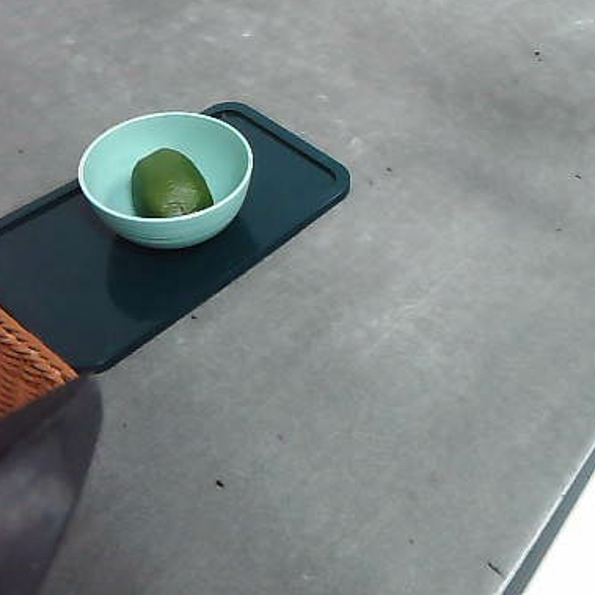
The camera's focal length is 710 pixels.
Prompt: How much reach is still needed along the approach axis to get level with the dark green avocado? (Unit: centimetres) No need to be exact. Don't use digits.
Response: forty centimetres

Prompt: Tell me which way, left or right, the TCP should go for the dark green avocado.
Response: left

